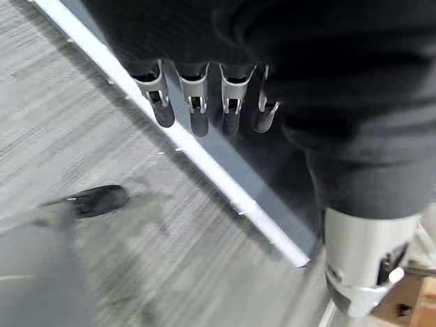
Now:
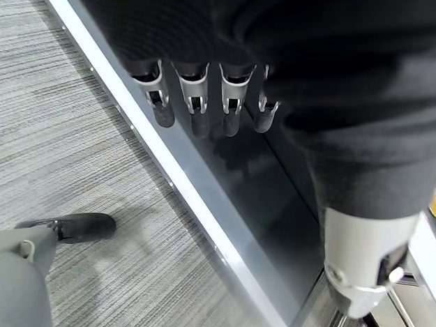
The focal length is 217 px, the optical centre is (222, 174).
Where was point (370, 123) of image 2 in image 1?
on the gripper
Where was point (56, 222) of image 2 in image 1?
[73, 198]
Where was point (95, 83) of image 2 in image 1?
[73, 52]
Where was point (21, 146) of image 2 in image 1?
[18, 132]
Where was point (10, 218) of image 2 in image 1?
[30, 202]
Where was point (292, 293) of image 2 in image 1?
[308, 229]
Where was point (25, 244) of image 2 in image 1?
[44, 216]
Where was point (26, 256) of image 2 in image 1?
[48, 226]
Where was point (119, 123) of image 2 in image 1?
[108, 92]
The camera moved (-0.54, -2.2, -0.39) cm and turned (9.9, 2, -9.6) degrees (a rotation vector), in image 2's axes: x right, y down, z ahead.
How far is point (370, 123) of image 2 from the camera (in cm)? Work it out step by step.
In image 1: it moves with the camera, so can't triangulate
Estimated depth ≈ 4.8 cm
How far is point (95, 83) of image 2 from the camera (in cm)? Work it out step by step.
In image 1: (73, 52)
Lens distortion: small
With the camera's turn undone = (73, 52) rotated by (-9.9, -2, 9.6) degrees = (93, 74)
Shift in y = 74 - 83 = -9 px, too small to triangulate
Estimated depth ≈ 55.0 cm
